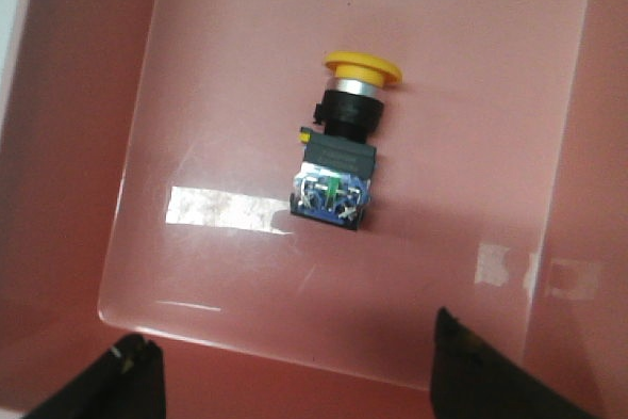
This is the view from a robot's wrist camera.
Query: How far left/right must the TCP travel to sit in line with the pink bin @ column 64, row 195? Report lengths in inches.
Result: From here, 3.9 in left.
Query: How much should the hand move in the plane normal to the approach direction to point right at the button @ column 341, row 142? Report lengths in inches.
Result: Move 0.9 in right and 0.9 in up.
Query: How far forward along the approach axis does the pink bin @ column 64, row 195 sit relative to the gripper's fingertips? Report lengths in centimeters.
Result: About 12.1 cm.
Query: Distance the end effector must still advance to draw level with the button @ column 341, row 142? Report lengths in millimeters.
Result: 143 mm along the approach axis.
